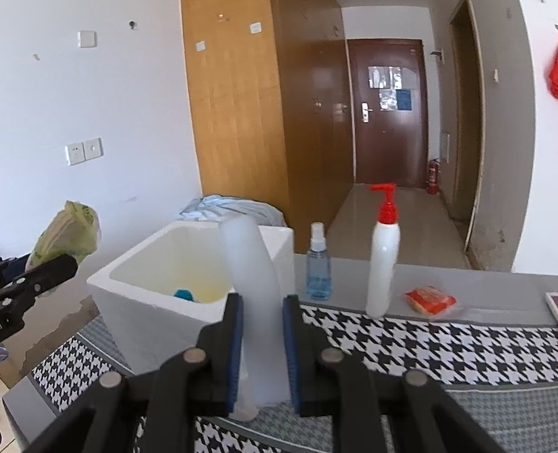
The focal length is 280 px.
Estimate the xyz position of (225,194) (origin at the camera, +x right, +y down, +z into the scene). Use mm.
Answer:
(-322, -193, 1676)

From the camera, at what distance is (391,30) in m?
2.77

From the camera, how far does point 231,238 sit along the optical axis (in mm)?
133

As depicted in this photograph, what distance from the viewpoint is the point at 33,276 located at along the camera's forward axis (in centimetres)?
13.0

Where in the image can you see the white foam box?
[152, 285]

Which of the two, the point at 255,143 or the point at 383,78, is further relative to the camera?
the point at 383,78

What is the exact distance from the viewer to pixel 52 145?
792mm

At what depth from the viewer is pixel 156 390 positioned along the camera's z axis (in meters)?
0.06

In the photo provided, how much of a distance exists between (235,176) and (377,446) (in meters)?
1.61

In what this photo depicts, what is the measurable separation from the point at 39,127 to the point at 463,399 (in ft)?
4.47

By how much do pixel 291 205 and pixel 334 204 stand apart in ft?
3.95

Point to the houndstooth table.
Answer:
[444,358]

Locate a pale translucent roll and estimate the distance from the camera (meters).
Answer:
(255, 285), 0.124 meters

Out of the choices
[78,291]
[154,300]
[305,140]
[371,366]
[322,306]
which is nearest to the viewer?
[154,300]

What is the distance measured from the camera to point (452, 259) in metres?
1.83

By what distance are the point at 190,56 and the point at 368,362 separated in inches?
67.30

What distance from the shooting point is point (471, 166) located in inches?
85.31

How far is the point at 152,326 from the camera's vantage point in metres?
0.22

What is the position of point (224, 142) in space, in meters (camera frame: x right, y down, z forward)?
(-0.309, -0.484, 1.536)

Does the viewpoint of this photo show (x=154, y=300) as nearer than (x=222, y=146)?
Yes
